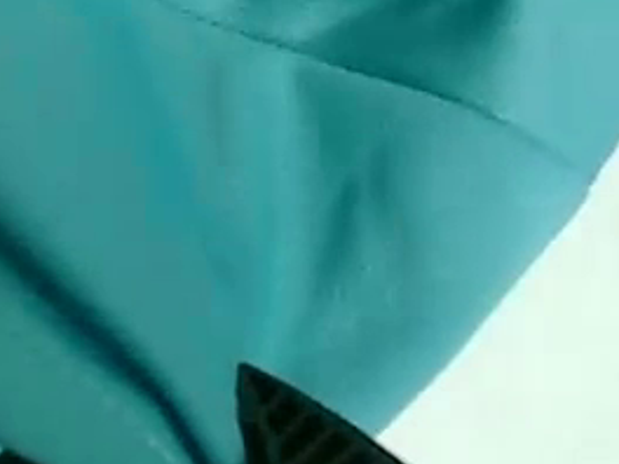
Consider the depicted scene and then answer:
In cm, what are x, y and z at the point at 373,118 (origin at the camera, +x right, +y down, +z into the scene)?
(1.1, -1.9, 17.4)

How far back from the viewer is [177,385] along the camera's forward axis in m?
0.125

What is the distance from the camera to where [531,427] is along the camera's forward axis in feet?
0.698

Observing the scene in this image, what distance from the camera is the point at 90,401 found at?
4.68 inches

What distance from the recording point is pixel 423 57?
175mm

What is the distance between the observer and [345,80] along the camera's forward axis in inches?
6.88

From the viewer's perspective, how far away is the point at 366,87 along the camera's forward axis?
17.4 cm

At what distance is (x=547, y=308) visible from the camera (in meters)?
0.208

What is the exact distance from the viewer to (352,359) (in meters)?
0.175

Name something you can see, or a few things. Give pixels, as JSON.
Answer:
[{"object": "lifted teal shirt", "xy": [195, 31]}]

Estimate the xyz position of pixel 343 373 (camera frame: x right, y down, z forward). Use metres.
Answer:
(0.006, 0.024, 0.175)

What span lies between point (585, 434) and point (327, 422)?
0.351ft
